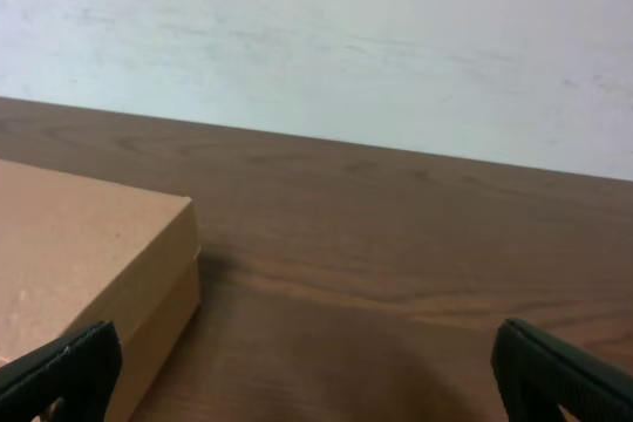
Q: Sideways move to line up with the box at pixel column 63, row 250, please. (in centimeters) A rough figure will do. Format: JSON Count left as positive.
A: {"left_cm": 12}
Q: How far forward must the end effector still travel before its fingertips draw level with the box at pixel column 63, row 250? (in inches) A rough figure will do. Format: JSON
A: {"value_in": 4}
